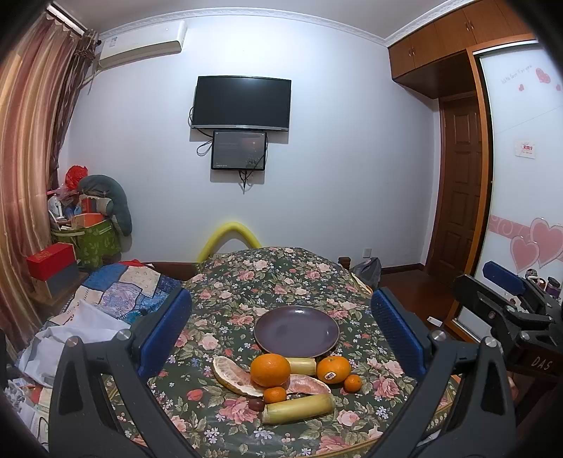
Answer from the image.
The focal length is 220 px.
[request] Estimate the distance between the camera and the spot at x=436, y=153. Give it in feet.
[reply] 6.1 ft.
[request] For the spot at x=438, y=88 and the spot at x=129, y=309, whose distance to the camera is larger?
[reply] The spot at x=438, y=88.
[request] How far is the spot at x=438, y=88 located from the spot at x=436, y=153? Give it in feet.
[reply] 2.5 ft.
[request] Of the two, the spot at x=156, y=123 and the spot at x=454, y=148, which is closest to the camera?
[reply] The spot at x=156, y=123.
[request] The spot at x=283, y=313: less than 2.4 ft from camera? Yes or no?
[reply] Yes.
